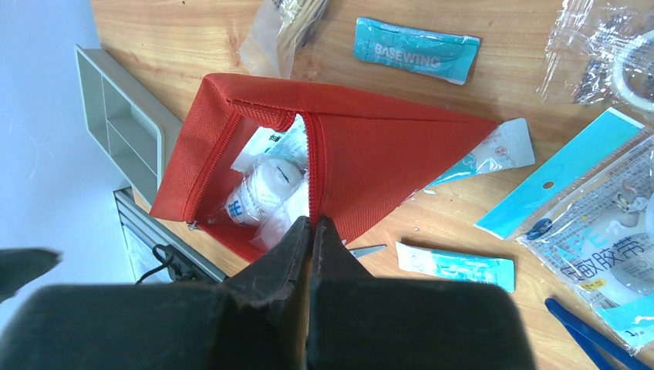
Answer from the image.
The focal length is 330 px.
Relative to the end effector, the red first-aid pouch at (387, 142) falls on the right.
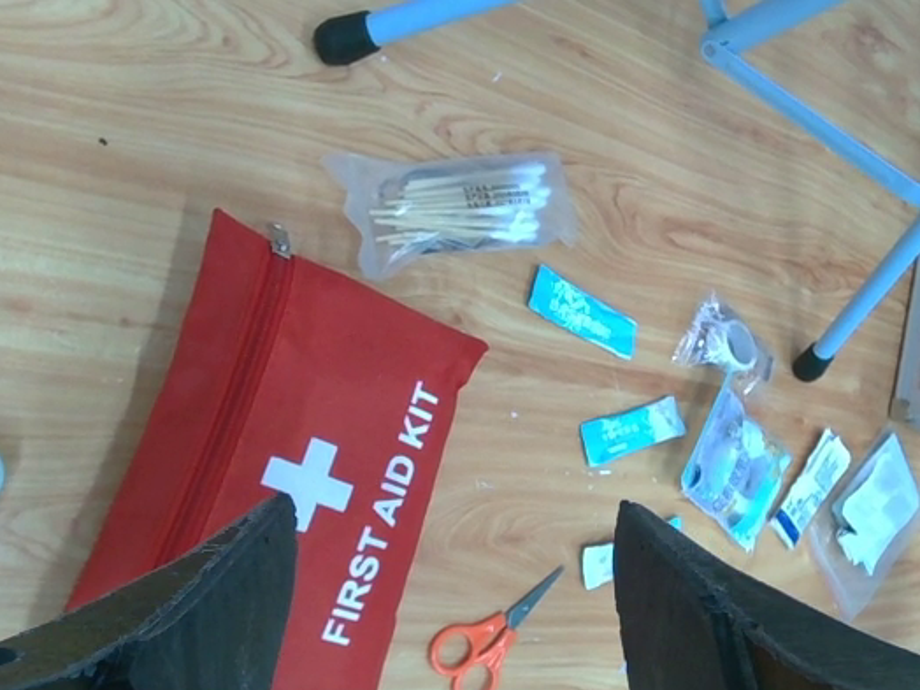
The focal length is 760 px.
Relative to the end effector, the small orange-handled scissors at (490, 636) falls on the right.
